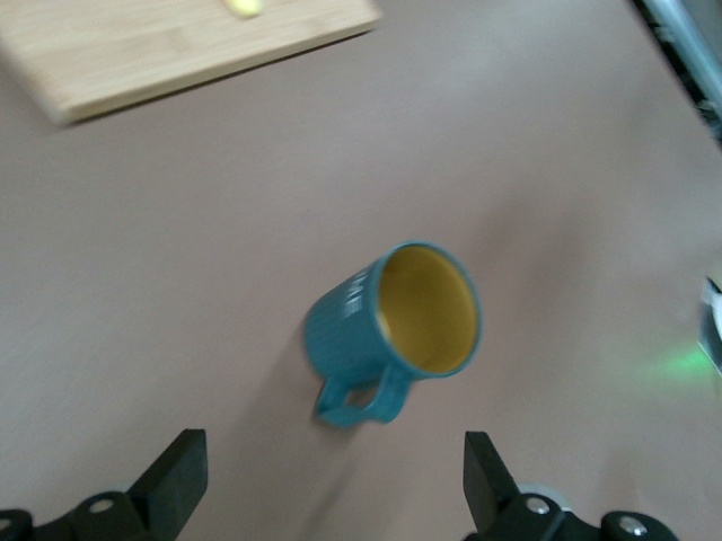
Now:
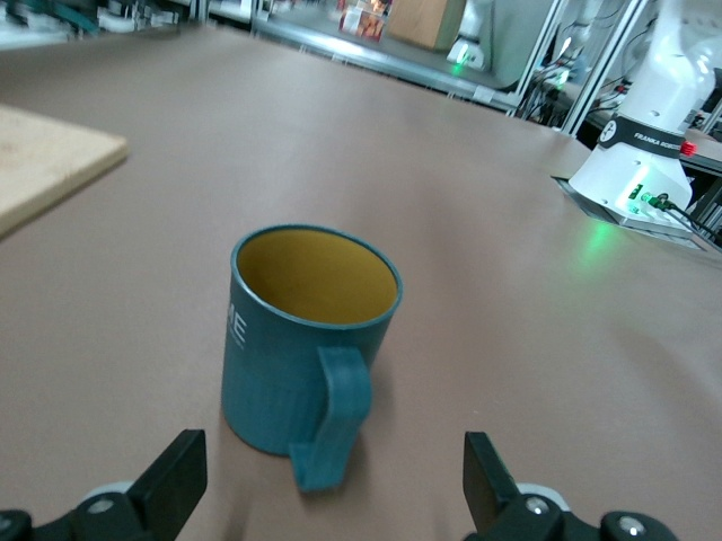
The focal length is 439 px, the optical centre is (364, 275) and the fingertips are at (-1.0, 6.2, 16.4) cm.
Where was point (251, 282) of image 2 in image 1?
[386, 267]
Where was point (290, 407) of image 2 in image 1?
[346, 366]
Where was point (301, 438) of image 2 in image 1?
[339, 382]
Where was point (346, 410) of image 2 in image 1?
[375, 410]
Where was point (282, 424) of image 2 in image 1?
[333, 368]
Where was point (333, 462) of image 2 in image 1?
[349, 419]
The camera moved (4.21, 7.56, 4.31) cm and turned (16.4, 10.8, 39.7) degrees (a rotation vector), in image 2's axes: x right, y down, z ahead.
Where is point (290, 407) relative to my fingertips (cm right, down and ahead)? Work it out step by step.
In image 1: (346, 366)
Lens distortion: small
Without the rotation = (346, 366) rotated by (-16.4, -10.8, -39.7) degrees = (378, 520)
Shift in y = 520 − 407 = 113 px
Pixels from centre = 520 − 275 = 245 px
Depth = (focal length × move down − pixels from centre × move ahead) ÷ shift = (439 × 7.56 − 245 × 4.31) ÷ 113 = (3318.84 − 1055.95) ÷ 113 = 2262.89 ÷ 113 = 20.0 cm
Right of the camera = (x − centre x) × depth ÷ focal length = (290 − 364) × 20.0 ÷ 439 = -3.4 cm
Down from the camera = (y − centre y) × depth ÷ focal length = (407 − 275) × 20.0 ÷ 439 = 6.0 cm
Offset = (right, down, depth) − fingertips = (-3.4, 6.0, 20.0) − (-1.0, 6.2, 16.4) = (-2.4, -0.2, 3.6) cm
Between the fingers? no
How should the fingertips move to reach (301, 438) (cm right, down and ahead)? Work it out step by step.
In image 1: (339, 382)
Lens distortion: small
Without the rotation = (339, 382) rotated by (-16.4, -10.8, -39.7) degrees = (384, 541)
Shift in y = 541 − 438 = 103 px
Pixels from centre = 541 − 275 = 266 px
Depth = (focal length × move down − pixels from centre × move ahead) ÷ shift = (439 × 7.56 − 266 × 4.31) ÷ 103 = (3318.84 − 1146.46) ÷ 103 = 2172.38 ÷ 103 = 21.1 cm
Right of the camera = (x − centre x) × depth ÷ focal length = (301 − 364) × 21.1 ÷ 439 = -3.0 cm
Down from the camera = (y − centre y) × depth ÷ focal length = (438 − 275) × 21.1 ÷ 439 = 7.8 cm
Offset = (right, down, depth) − fingertips = (-3.0, 7.8, 21.1) − (-1.0, 6.2, 16.4) = (-2.0, 1.6, 4.7) cm
Between the fingers? no
